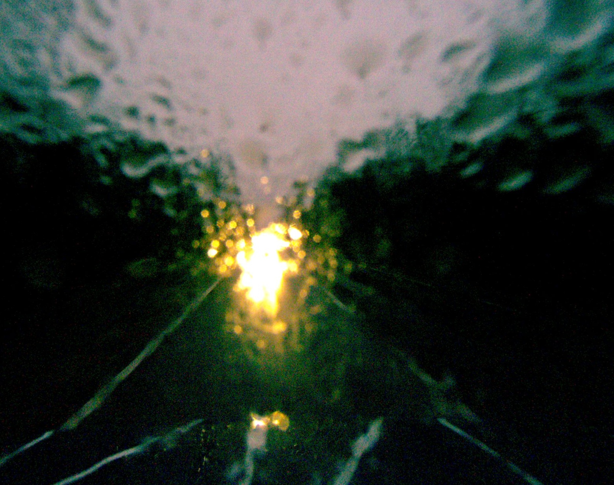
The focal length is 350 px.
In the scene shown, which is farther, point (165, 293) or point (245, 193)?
point (245, 193)

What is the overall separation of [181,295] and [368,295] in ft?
18.8

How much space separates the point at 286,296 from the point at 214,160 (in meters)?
48.1

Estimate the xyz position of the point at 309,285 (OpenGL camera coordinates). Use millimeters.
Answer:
(87, -1415, -11807)

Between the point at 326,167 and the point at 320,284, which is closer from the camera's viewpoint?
the point at 320,284

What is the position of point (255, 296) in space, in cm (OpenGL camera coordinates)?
(-145, -152, -987)

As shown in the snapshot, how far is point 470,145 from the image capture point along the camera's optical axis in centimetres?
4034

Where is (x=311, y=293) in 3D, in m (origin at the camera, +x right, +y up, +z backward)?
(0.11, -1.46, -10.20)

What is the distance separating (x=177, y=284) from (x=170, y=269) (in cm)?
647

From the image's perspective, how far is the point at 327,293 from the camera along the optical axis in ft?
33.1

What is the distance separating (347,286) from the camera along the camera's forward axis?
11.7 m

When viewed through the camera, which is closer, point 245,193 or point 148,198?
point 148,198

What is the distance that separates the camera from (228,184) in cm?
5900

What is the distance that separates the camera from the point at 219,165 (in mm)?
53105

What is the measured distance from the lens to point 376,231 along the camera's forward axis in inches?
1324

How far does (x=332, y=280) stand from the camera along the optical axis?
42.9 ft

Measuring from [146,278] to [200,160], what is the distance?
4005 cm

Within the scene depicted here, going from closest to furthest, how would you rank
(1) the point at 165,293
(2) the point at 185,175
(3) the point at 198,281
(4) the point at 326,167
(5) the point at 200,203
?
(1) the point at 165,293 → (3) the point at 198,281 → (2) the point at 185,175 → (5) the point at 200,203 → (4) the point at 326,167

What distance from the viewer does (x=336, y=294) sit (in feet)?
33.7

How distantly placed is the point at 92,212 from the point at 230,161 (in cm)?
3857

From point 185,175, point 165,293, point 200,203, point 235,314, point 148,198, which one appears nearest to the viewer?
point 235,314

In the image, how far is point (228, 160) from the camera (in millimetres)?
56901

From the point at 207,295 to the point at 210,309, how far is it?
2.06 m
